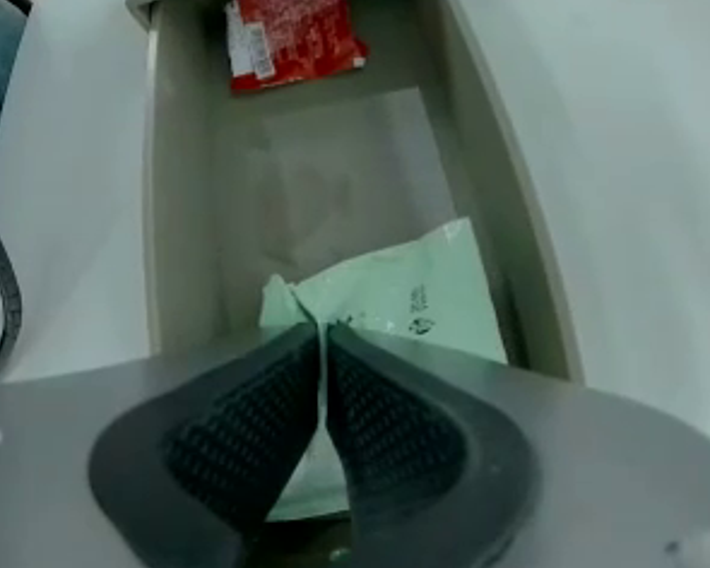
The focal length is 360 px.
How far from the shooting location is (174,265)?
0.358 feet

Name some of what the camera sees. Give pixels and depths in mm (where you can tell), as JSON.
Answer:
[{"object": "pale green packet", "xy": [412, 285]}, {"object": "red packet", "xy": [294, 34], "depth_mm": 125}]

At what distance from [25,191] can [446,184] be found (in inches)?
9.16

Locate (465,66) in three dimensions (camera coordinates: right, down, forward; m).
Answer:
(0.035, -0.064, 0.094)

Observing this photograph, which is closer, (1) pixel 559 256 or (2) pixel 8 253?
(1) pixel 559 256

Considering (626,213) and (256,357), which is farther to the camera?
(626,213)

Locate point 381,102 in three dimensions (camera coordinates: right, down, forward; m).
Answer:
(0.012, -0.072, 0.133)

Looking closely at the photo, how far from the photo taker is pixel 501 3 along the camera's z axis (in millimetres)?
135

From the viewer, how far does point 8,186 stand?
0.168 m

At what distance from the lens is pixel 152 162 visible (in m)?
0.098

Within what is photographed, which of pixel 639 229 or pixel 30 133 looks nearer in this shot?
pixel 639 229

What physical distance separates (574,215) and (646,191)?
37 mm

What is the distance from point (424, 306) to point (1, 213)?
0.808ft

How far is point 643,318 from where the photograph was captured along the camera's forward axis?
129 millimetres

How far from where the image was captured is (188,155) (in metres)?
0.122

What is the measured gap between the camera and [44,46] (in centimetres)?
17.1

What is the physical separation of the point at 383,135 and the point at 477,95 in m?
0.047

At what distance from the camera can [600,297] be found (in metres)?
0.131
